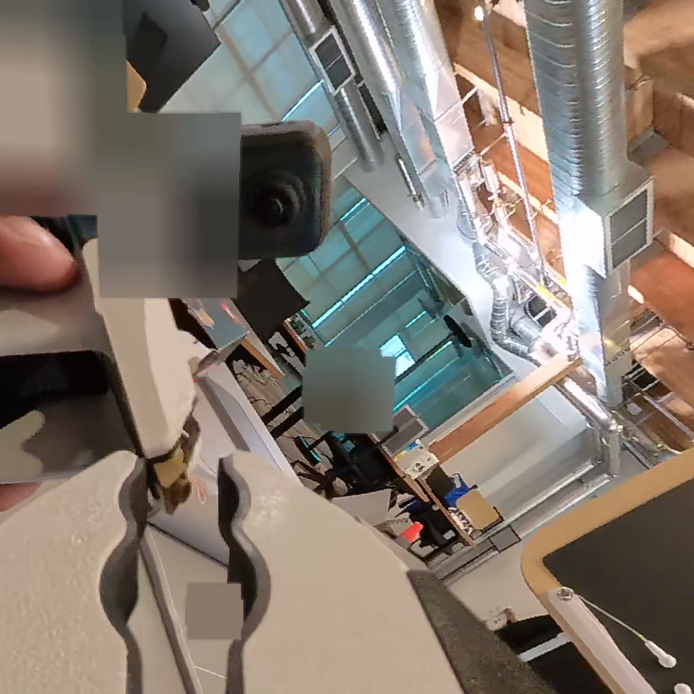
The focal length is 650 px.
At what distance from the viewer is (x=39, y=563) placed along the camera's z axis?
82 millimetres

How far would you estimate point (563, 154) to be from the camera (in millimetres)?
4588

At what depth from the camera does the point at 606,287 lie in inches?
216.27

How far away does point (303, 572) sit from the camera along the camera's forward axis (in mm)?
90

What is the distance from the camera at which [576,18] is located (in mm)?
3724

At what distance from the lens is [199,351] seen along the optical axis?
48.6cm

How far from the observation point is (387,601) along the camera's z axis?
0.09m
